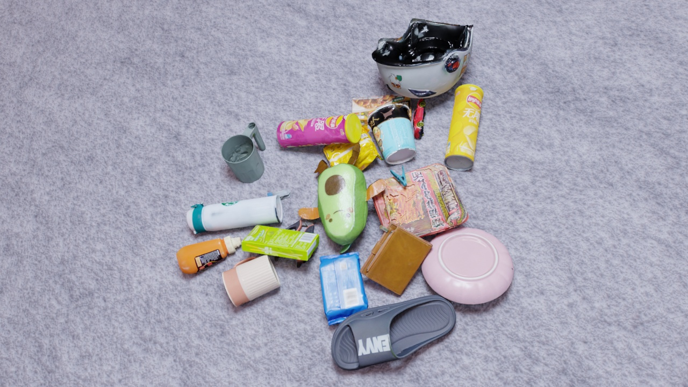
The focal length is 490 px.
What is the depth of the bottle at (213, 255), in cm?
115.3
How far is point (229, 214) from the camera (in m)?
1.147
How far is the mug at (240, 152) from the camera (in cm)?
124.0
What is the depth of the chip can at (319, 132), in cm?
121.9
